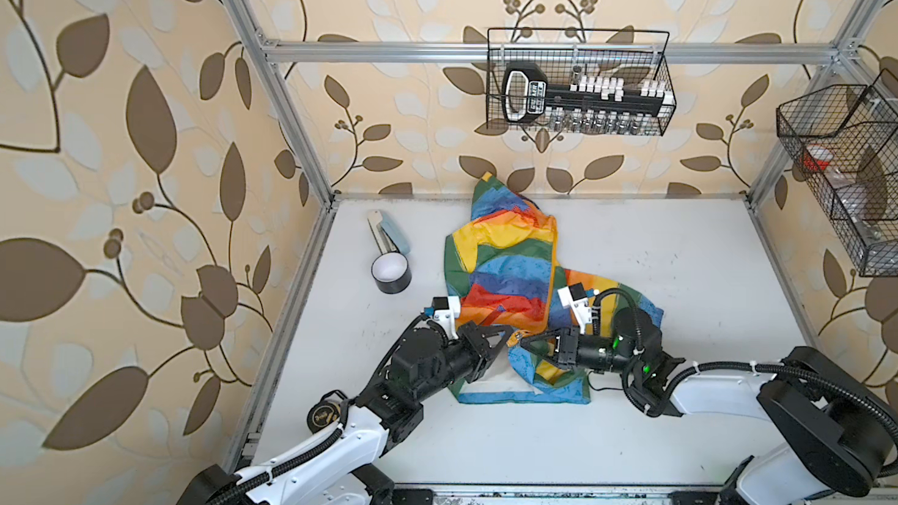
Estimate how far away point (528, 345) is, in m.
0.778
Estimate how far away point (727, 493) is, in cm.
66.5
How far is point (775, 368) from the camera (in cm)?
51.5
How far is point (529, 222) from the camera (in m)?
1.107
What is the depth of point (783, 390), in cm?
47.4
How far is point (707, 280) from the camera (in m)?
1.064
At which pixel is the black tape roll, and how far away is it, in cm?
(390, 271), 107.7 cm
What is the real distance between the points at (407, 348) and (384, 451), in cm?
13.7
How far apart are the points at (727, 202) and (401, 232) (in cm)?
87.8
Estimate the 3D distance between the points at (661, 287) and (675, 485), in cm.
41.8
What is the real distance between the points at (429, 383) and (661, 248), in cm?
68.9
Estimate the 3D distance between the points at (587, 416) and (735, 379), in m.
0.388
